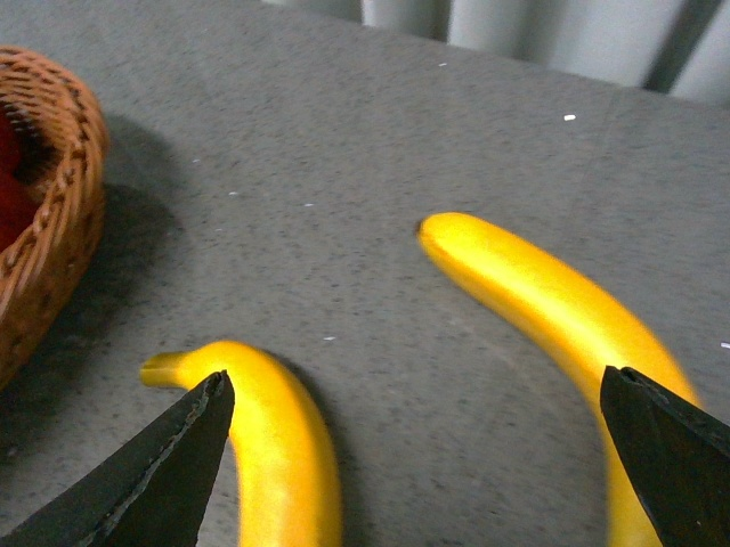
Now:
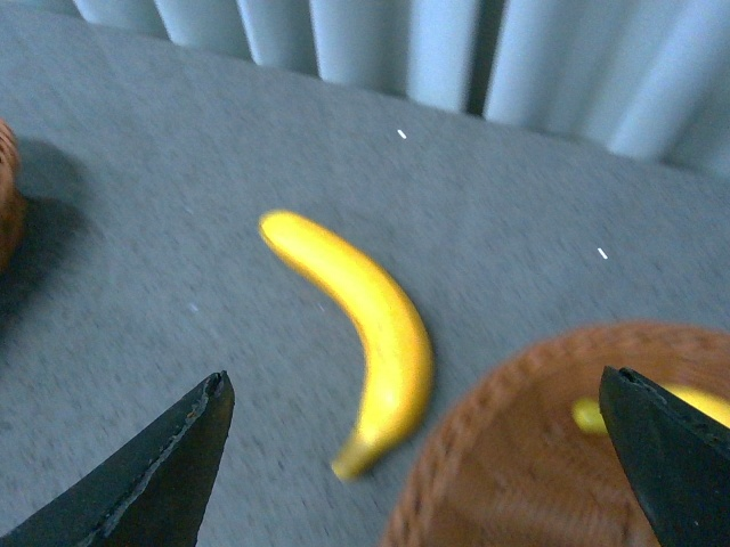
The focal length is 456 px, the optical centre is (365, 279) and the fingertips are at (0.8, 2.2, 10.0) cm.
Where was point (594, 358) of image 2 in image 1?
out of view
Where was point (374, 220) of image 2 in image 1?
[555, 224]
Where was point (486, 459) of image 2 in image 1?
out of view
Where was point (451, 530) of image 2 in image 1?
out of view
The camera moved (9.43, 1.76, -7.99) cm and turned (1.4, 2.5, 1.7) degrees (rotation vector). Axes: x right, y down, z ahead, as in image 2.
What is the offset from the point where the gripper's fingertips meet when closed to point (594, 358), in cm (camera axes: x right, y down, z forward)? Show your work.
In image 1: out of view, so can't triangulate
Depth ~ 22.0 cm
Right of the camera ~ 11.2 cm
Down from the camera ~ 3.9 cm
Offset = (right, down, depth) - fingertips = (11.2, 3.9, 22.0) - (0.8, 2.2, 10.0) = (10.4, 1.7, 12.0) cm
Would the fingertips close on that exact spot? no
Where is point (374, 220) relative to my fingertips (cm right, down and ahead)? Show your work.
In image 1: (555, 224)
Lens distortion: small
Corrected for the turn = (555, 224) rotated by (-1.4, -2.5, -1.7) degrees = (530, 231)
Shift in x = 530 - 374 = 156 px
Pixels from centre = 530 - 365 = 165 px
Depth = (focal length * move right - pixels from centre * move ahead) / shift = (456 * 9.43 - 165 * (-7.99)) / 156 = (4300.08 - (-1318.35)) / 156 = 5618.43 / 156 = 36.0 cm
Right of the camera = (x - centre x) * depth / focal length = (374 - 365) * 36.0 / 456 = 0.7 cm
Down from the camera = (y - centre y) * depth / focal length = (220 - 279) * 36.0 / 456 = -4.7 cm
Offset = (right, down, depth) - fingertips = (0.7, -4.7, 36.0) - (0.8, 2.2, 10.0) = (-0.1, -6.9, 26.0) cm
Would the fingertips close on that exact spot? no
